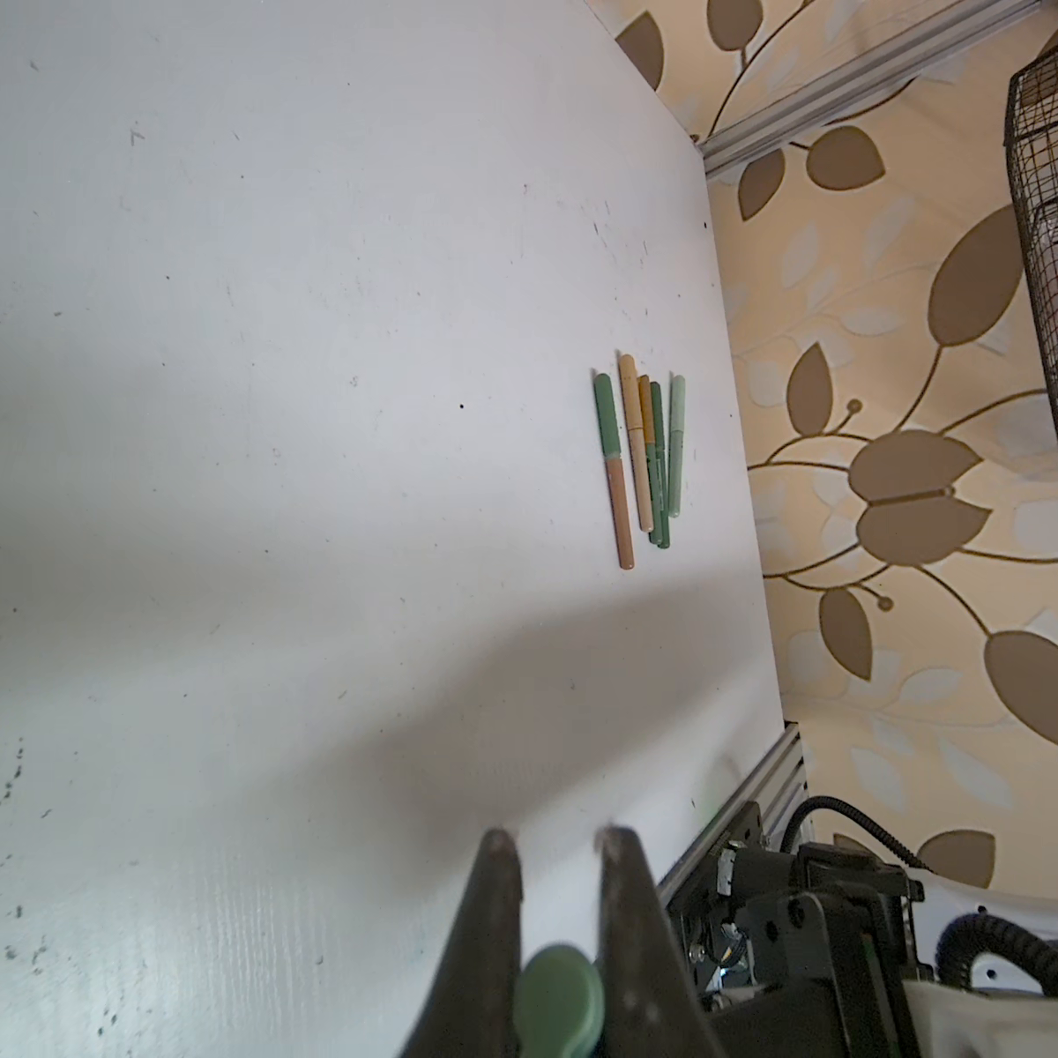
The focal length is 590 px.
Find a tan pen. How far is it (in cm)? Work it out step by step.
Position in the image: (624, 361)
Endpoints: (627, 355), (649, 530)
Size in the image = √((649 - 627)² + (530 - 355)²) = 176 px
Actual size ≈ 13.8 cm
Depth = focal length × actual size / size in the image = 590 × 13.8 / 176 = 46.3 cm
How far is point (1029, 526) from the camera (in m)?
0.65
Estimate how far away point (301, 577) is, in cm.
24.0
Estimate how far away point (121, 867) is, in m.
0.18
